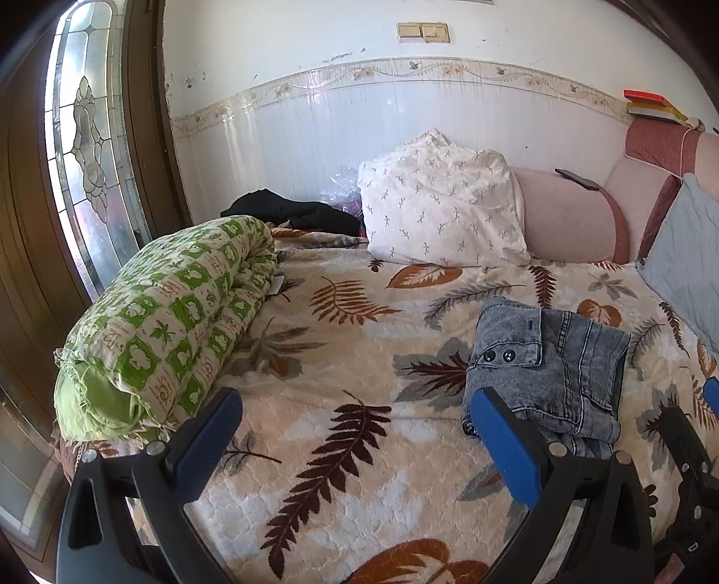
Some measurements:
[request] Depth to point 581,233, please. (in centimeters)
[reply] 53.7 centimeters.
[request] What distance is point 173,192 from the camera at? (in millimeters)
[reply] 936 millimeters.
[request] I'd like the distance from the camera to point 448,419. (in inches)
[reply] 10.8 inches.
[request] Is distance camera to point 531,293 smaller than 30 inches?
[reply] Yes.
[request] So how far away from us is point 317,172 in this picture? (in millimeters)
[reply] 927 millimeters.
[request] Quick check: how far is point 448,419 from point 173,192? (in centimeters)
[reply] 128.0 centimeters.
